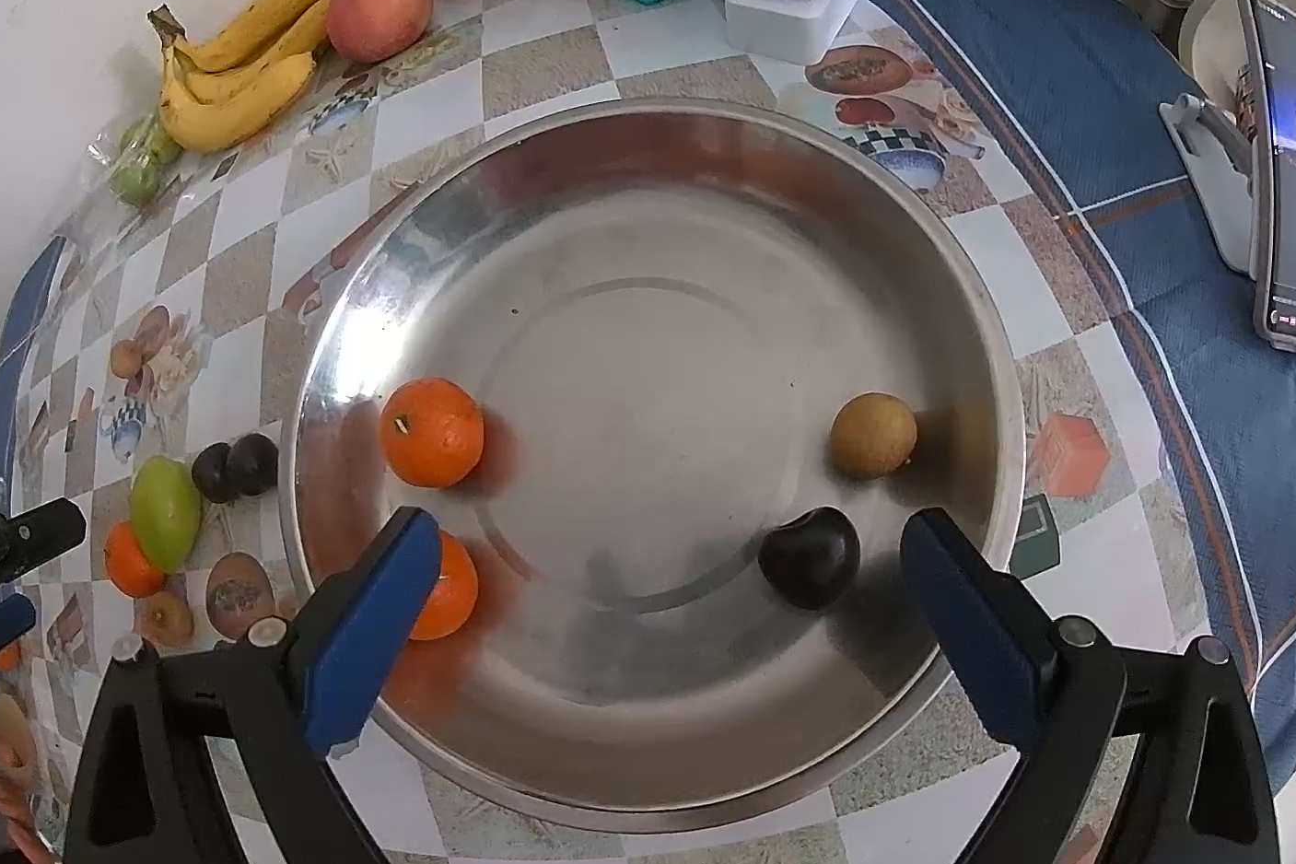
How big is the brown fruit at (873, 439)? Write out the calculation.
Physical span ~ 2.5 cm
Opposite edges: (873, 391), (873, 480)
Apparent span = 480 - 391 = 89 px
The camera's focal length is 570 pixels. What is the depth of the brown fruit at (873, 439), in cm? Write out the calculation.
Depth = focal length * physical span / apparent span = 570 * 2.5 / 89 = 16.0 cm
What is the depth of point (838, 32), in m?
0.245
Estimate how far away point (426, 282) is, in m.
0.204
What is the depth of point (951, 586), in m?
0.083
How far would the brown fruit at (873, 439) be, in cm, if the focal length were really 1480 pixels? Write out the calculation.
Depth = focal length * physical span / apparent span = 1480 * 2.5 / 89 = 41.6 cm
